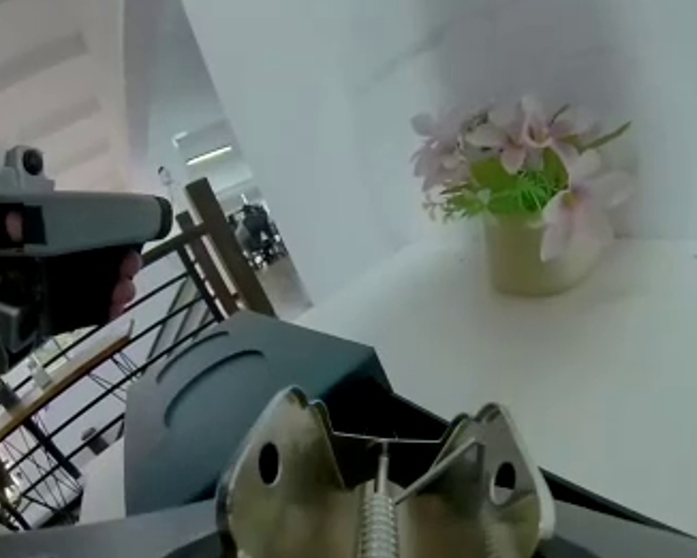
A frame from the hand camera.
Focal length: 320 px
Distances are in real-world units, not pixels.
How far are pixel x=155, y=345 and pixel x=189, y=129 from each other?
308.2 cm.

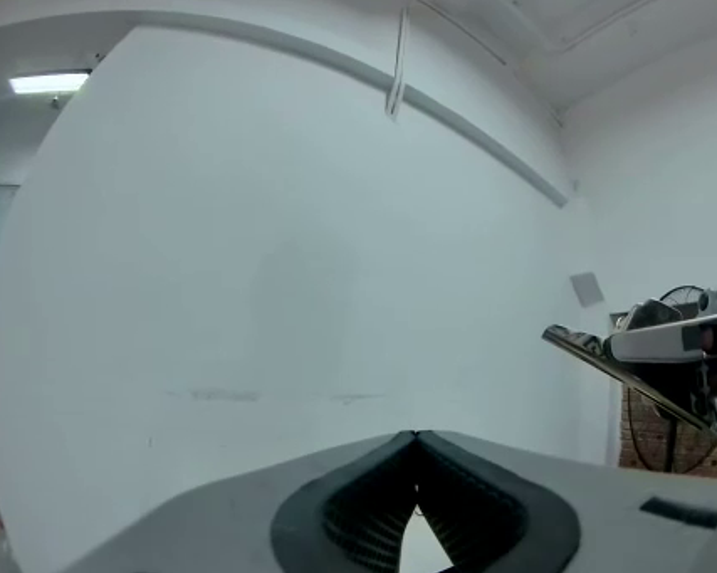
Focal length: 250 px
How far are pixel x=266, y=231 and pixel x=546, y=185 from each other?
150.0 cm.

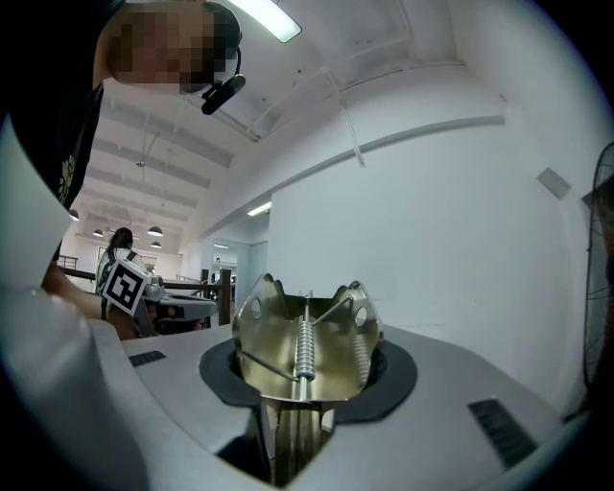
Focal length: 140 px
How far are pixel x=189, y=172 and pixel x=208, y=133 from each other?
188.8 cm.

